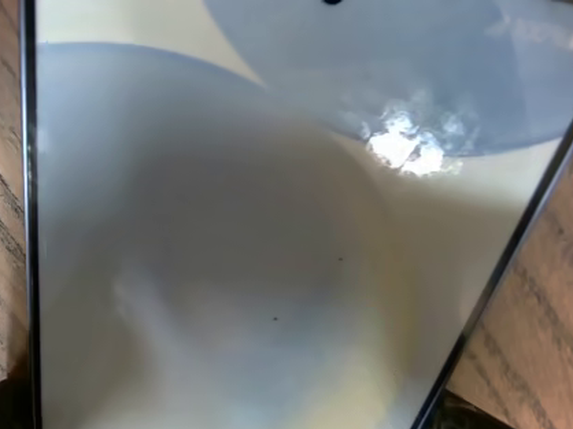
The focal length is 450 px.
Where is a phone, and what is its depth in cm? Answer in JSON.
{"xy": [298, 152], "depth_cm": 7.1}
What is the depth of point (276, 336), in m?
0.09
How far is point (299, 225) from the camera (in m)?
0.08
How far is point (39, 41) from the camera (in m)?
0.06
